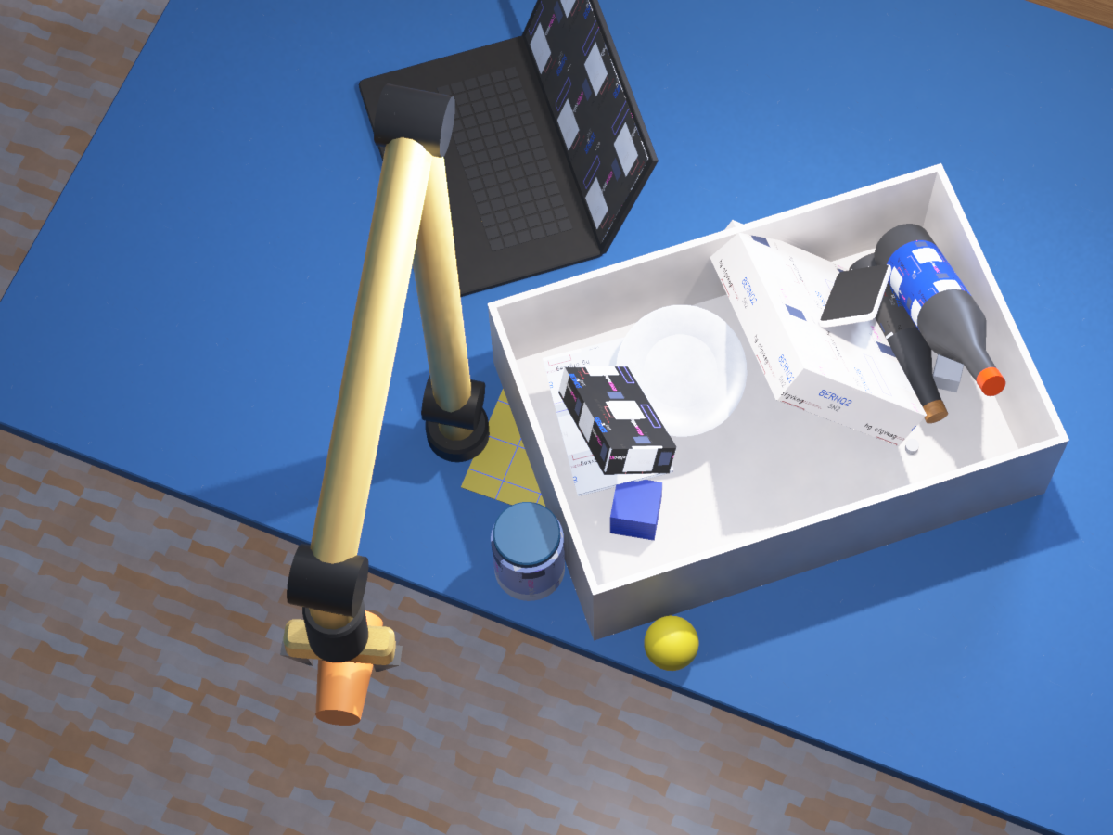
Q: Would the box at (809, 352) be more than 2 meters from the camera in this shot?
A: No
B: Yes
A: B
Q: Let me check the distance from the plate at (686, 367) to the cube at (947, 374).
A: 0.34 meters
B: 0.67 meters
C: 0.48 meters
A: A
Q: Check whether the distance from the camera to the cube at (947, 374) is below 7 meters.
A: No
B: Yes
A: B
Q: I'm checking: the ball at (671, 643) further than 6.9 meters from the camera?
A: No
B: Yes
A: A
Q: How far does the spot at pixel (223, 800) lie from the point of view of this shot?
A: 3.49 meters
B: 5.17 meters
A: A
Q: distance camera the spot at pixel (586, 572)
A: 2.76 meters
B: 4.56 meters
A: A
Q: How far are the spot at pixel (586, 572) and the ball at (671, 643) from each other?
A: 0.15 meters
B: 0.56 meters
C: 0.29 meters
D: 0.08 meters
A: A
